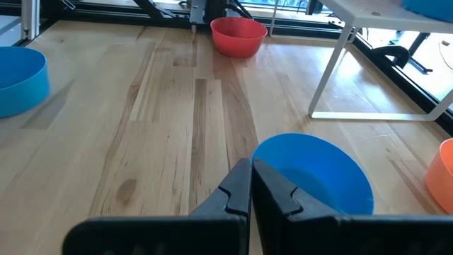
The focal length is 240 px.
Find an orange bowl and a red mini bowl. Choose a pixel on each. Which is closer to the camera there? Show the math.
Orange bowl: pixel (439, 173), depth ~ 26.3 cm
Red mini bowl: pixel (245, 30), depth ~ 52.5 cm
Compare the depths: 26.3 < 52.5
Closer to the camera: orange bowl
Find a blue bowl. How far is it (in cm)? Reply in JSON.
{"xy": [315, 165], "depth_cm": 27.7}
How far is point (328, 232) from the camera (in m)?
0.04
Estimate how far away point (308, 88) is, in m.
0.43
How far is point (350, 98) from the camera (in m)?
0.42
